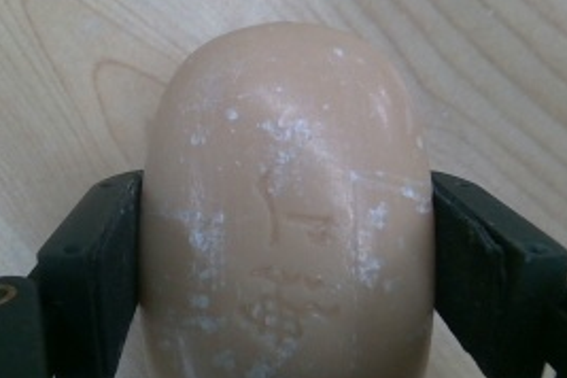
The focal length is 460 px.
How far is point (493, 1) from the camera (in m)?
0.130
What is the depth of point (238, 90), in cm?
7.2
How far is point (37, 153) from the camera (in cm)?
12.5
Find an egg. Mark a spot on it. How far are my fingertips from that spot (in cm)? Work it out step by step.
Where the fingertips would meet: at (279, 207), depth ≈ 11.2 cm
Egg: at (289, 270), depth ≈ 6.8 cm
Ahead = object depth - fingertip depth = 6.8 - 11.2 = -4.4 cm
Right of the fingertips ≈ -0.2 cm
Down from the fingertips ≈ 0.7 cm
Total distance = √(ahead² + right² + down²) = √((-4.4)² + (-0.2)² + 0.7²) = 4.5 cm
